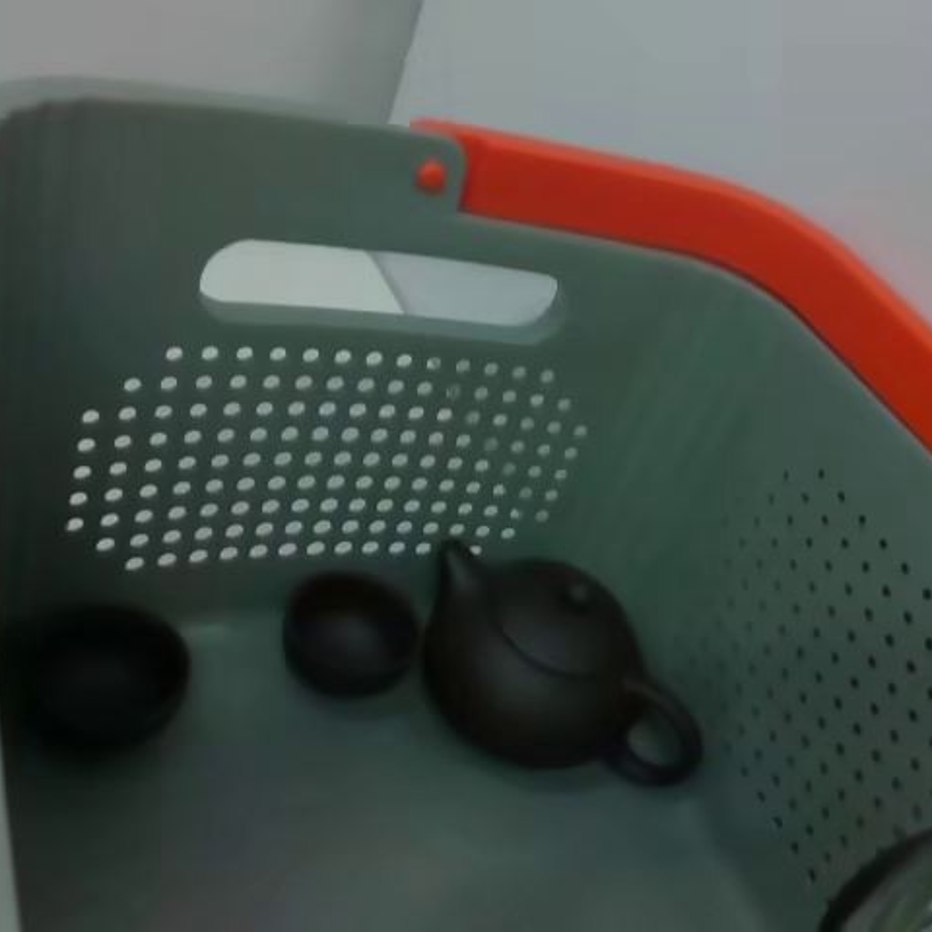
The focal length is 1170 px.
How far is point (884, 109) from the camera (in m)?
0.361
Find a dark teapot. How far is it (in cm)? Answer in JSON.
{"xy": [531, 655], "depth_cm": 39.3}
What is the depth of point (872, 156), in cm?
36.5
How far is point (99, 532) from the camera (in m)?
0.361
